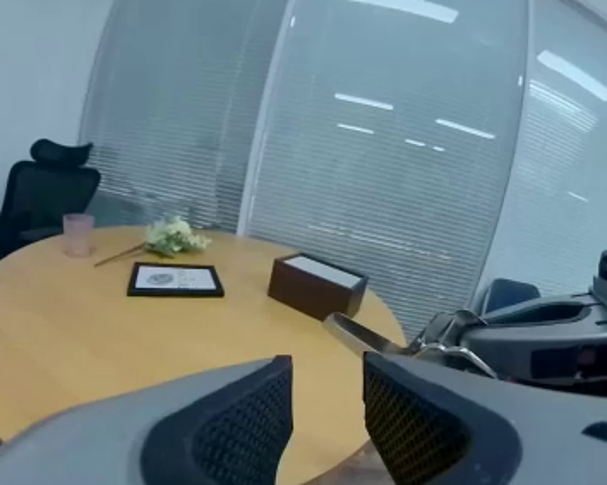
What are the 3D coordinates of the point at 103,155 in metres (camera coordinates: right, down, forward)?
(-1.048, -0.442, 1.133)

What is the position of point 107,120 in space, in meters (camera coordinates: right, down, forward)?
(-1.023, -0.613, 1.089)

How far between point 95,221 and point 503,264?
2.050 metres

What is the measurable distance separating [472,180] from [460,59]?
1.689 ft

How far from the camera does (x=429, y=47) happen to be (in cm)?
81.7

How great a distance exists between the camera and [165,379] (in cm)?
30.6

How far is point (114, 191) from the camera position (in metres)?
1.169

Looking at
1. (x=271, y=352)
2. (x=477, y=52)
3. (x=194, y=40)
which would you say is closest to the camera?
(x=271, y=352)

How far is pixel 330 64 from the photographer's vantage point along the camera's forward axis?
895 millimetres

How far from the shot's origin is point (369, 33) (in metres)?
0.842

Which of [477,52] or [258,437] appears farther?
[477,52]

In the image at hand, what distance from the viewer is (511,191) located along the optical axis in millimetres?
886

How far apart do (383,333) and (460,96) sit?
0.956m

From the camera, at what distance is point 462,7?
2.447 ft

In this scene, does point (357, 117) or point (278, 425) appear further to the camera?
point (357, 117)

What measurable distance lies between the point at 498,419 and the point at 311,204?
1.004m

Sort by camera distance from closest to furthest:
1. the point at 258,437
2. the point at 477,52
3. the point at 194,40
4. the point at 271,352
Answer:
the point at 258,437, the point at 271,352, the point at 477,52, the point at 194,40

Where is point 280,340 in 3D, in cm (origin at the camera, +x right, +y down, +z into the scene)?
(-4.3, 17.8, 45.7)

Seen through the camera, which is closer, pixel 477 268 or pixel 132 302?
pixel 132 302

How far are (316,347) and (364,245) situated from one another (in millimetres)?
642

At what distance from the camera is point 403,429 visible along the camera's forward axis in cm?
6.7

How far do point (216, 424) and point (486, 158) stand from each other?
1.188m

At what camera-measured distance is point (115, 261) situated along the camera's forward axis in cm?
57.5
